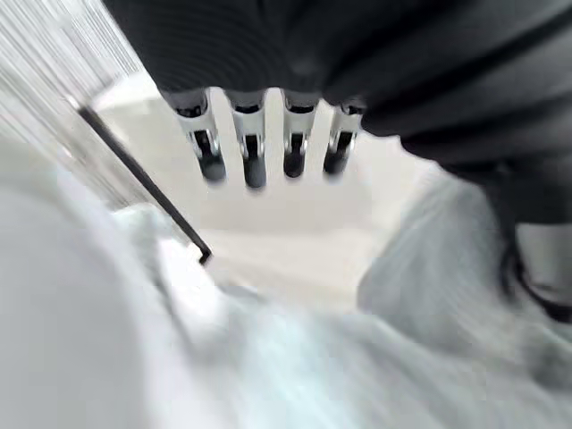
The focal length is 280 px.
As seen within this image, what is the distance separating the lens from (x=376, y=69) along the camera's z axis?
6.0 cm

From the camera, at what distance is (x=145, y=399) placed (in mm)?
106

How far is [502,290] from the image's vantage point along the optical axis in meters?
0.112

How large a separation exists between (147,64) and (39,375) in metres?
0.108

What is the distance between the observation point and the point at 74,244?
0.442ft

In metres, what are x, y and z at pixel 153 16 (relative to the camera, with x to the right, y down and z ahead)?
(-0.032, -0.049, 0.064)

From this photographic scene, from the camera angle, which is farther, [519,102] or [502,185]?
[502,185]

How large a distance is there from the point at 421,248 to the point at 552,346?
0.059 m

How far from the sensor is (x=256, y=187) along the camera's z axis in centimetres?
18.8

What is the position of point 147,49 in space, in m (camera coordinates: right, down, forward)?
(-0.038, -0.047, 0.073)

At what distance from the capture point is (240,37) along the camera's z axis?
6.6 centimetres

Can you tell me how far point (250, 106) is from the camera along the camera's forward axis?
132 millimetres

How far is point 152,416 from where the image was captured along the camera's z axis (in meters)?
0.103

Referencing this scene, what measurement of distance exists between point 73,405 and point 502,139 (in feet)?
0.503

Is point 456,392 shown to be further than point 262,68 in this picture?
Yes

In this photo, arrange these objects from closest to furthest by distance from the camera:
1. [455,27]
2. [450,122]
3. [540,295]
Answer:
[455,27] → [450,122] → [540,295]

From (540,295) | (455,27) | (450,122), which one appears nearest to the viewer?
(455,27)

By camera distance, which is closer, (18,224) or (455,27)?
(455,27)

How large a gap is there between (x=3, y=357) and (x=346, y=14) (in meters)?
0.144

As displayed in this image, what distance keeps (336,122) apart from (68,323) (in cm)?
14.8

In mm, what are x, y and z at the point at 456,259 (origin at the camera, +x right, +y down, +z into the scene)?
(70, 13, 120)

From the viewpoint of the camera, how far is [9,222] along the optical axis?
0.403 feet

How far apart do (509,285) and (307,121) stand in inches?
4.45
